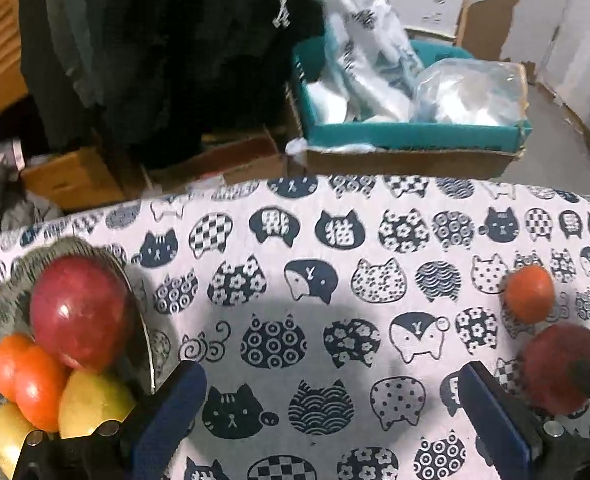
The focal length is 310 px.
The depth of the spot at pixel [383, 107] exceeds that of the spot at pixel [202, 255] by 161 mm.
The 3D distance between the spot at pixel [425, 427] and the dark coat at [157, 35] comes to 519 mm.
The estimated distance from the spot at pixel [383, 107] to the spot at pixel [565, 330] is 348 mm.
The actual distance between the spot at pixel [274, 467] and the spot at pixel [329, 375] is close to 67 mm.
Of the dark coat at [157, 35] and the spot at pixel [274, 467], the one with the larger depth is the dark coat at [157, 35].
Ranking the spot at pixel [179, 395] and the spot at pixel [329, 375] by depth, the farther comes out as the spot at pixel [329, 375].
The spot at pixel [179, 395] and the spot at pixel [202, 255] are 147 mm apart.
